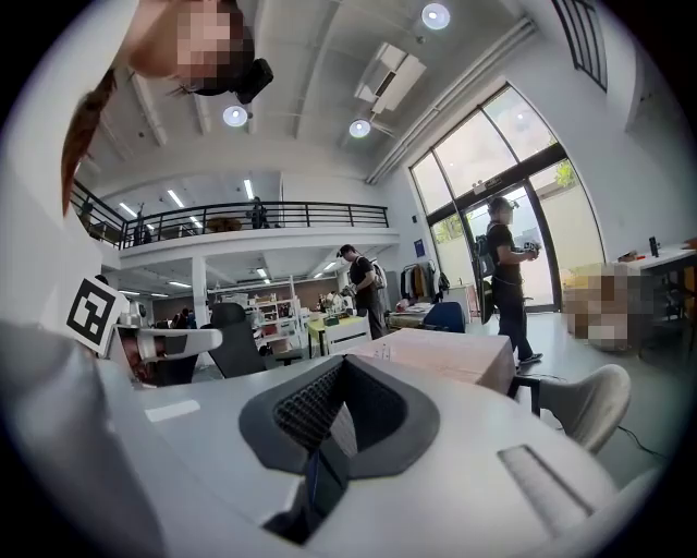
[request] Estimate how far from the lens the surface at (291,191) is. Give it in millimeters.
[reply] 4216 millimeters from the camera.
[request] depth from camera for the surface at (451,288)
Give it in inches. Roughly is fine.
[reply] The surface at (451,288) sits about 130 inches away.
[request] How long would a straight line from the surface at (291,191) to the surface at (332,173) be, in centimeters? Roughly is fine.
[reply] 147 centimeters
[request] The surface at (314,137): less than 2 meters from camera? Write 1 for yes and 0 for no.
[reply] 0
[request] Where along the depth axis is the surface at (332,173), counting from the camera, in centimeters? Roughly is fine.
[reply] It's roughly 469 centimeters from the lens.
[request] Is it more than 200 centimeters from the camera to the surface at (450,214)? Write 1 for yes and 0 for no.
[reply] 1
